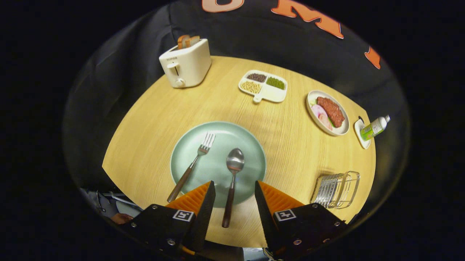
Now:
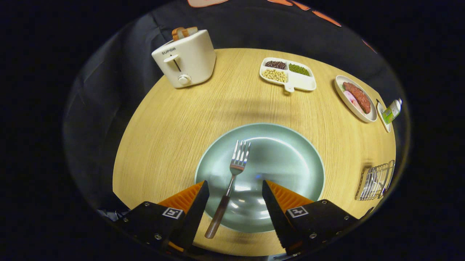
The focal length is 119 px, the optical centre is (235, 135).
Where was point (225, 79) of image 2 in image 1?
[211, 86]
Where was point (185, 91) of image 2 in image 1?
[179, 91]
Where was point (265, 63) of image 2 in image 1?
[247, 75]
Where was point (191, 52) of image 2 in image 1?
[189, 62]
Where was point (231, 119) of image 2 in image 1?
[207, 118]
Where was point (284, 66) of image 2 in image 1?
[263, 79]
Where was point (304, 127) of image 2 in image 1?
[261, 130]
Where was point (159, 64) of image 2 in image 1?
[163, 66]
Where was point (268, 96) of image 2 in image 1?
[239, 103]
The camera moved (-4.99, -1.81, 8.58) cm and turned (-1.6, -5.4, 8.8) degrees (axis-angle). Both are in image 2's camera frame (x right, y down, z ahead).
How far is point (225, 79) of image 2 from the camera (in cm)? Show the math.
Same point in image 1: (211, 86)
Lens distortion: too large to triangulate
Estimated depth ≈ 30.7 cm
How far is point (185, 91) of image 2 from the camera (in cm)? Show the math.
Same point in image 1: (179, 91)
Lens distortion: too large to triangulate
Estimated depth ≈ 31.1 cm
